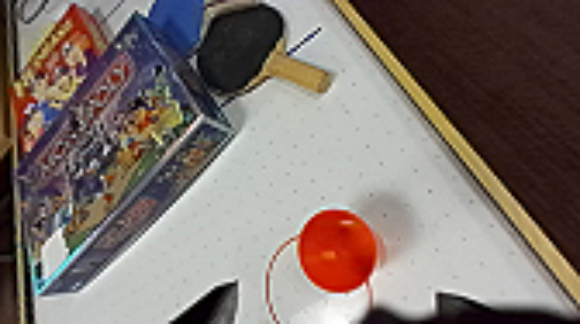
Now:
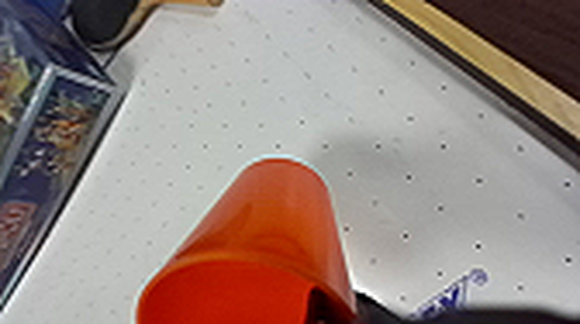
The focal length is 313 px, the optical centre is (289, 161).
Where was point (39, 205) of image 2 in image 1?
[160, 202]
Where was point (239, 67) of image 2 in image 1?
[331, 143]
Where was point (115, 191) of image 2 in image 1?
[218, 204]
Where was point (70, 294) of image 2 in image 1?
[169, 270]
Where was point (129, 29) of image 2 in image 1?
[247, 88]
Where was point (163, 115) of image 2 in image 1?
[266, 159]
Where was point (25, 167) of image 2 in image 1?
[162, 176]
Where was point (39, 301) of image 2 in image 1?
[141, 269]
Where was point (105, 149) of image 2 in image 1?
[212, 170]
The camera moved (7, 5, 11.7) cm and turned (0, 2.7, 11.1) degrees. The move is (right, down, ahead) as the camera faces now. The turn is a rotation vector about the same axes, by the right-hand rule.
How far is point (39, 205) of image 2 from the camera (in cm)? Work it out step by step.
In image 1: (160, 202)
Lens distortion: small
Without the rotation = (160, 202) rotated by (0, -2.7, -11.1) degrees = (153, 229)
Disparity in x = 153 - 39 = 114 px
Pixels from centre = 153 - 289 = -136 px
Depth = (focal length · move right - pixels from centre · move ahead) / disparity = (313 · 7 - (-136) · 11.7) / 114 = (2191 - (-1591.2)) / 114 = 3782.2 / 114 = 33.2 cm
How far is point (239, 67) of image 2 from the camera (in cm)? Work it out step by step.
In image 1: (331, 143)
Lens distortion: small
Without the rotation = (331, 143) rotated by (0, -2.7, -11.1) degrees = (312, 137)
Disparity in x = 312 - 239 = 73 px
Pixels from centre = 312 - 289 = 23 px
Depth = (focal length · move right - pixels from centre · move ahead) / disparity = (313 · 7 - 23 · 11.7) / 73 = (2191 - 269.1) / 73 = 1921.9 / 73 = 26.3 cm
